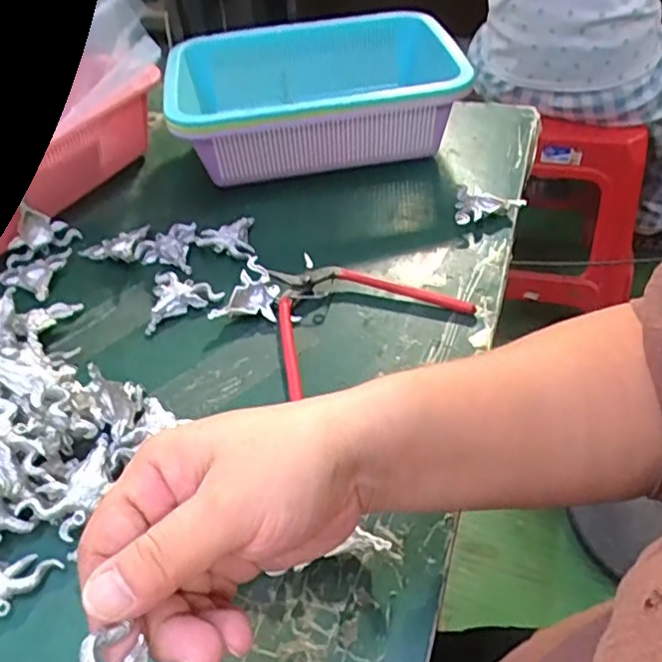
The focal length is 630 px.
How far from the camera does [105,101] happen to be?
544mm

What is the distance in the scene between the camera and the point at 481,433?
0.870 feet

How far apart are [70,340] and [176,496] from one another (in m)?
0.264

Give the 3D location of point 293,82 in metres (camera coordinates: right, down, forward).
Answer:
(-0.038, -0.252, 0.634)

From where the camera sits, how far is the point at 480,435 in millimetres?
264

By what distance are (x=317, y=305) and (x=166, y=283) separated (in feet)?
0.387

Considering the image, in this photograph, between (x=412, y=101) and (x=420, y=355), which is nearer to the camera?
(x=420, y=355)

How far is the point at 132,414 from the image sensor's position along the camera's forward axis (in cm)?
38.5

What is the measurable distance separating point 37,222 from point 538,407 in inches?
16.87

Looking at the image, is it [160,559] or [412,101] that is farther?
[412,101]

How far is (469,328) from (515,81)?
32.09 inches

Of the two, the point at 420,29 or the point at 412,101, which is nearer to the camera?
the point at 412,101

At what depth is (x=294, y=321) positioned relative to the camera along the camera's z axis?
44.7 centimetres

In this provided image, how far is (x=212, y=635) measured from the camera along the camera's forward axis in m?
0.215

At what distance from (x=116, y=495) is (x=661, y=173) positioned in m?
1.510

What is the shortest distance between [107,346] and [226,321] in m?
0.085

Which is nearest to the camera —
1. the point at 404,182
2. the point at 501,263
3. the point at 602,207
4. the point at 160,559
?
the point at 160,559

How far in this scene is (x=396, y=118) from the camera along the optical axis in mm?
528

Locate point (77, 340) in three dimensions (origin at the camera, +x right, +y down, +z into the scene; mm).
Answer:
(-180, 7, 447)

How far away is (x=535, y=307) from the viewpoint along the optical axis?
1289 mm

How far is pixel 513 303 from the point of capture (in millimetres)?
1296

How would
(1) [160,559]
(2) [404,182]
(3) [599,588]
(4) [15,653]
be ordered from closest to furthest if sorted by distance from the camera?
(1) [160,559], (4) [15,653], (2) [404,182], (3) [599,588]

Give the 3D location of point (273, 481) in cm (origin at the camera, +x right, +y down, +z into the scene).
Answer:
(-1.9, 5.1, 21.2)
